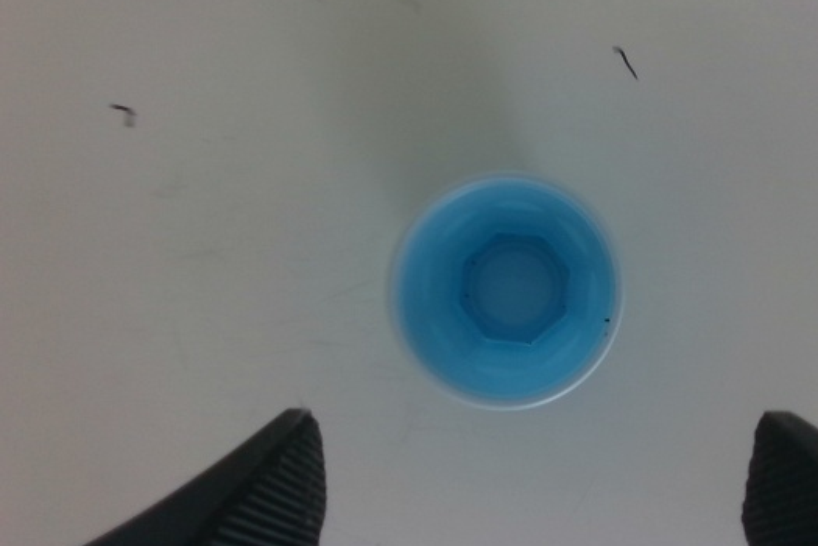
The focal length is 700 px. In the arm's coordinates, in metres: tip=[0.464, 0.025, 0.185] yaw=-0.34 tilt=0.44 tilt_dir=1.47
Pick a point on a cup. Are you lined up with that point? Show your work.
Cup: pixel (505, 292)
Where the gripper would land: (562, 376)
Error right in the picture ≈ -0.024 m
Error up in the picture ≈ 0.035 m
Picture right, in the arm's axes = (cos(yaw), sin(yaw)) = (cos(-0.34), sin(-0.34)) = (0.943, -0.333)
Picture up, in the arm's axes = (-sin(yaw), cos(yaw)) = (0.333, 0.943)
Move = error right * picture right + error up * picture up = -0.024 * (0.943, -0.333) + 0.035 * (0.333, 0.943) = (-0.011, 0.041) m
Target = tip + move = (0.464, 0.025) + (-0.011, 0.041) = (0.453, 0.066) m
Length of the move = sqrt((-0.011)^2 + 0.041^2) = 0.042 m
Lined up (within 0.02 m)? 0.042 >= 0.02, so no
